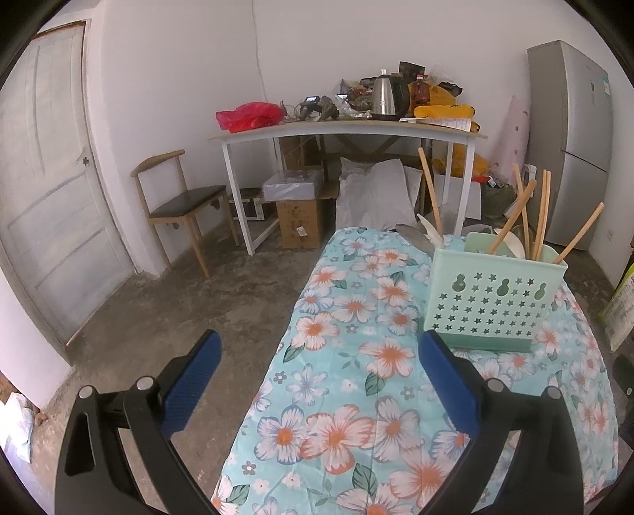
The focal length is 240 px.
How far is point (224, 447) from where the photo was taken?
0.555 metres

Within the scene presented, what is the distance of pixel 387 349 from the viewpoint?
0.926 feet

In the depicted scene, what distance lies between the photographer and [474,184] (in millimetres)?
1387

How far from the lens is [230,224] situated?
1.475m

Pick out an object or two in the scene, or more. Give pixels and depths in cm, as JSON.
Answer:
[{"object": "holder", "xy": [491, 297], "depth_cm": 22.5}, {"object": "kettle", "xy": [386, 99], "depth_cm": 80.2}, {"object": "wooden chair", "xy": [178, 202], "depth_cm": 118.2}, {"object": "white desk", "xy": [349, 128], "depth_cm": 79.6}]

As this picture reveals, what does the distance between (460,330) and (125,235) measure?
169.6 cm

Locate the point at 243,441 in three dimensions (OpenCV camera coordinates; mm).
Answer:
(-79, 187, 204)

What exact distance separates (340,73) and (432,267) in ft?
6.877

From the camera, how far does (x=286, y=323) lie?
0.970 metres

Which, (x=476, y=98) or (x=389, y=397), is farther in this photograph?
(x=476, y=98)

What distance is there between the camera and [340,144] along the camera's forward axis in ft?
5.887

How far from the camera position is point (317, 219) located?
50.47 inches

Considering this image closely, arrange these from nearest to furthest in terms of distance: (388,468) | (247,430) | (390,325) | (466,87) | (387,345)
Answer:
(388,468)
(247,430)
(387,345)
(390,325)
(466,87)

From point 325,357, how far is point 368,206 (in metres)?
1.250

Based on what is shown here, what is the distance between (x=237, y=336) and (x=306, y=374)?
74.6 cm

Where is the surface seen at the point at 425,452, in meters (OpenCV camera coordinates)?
(0.106, 0.181, 0.169)

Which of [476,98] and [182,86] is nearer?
[182,86]

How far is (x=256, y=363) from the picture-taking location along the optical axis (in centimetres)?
82.1
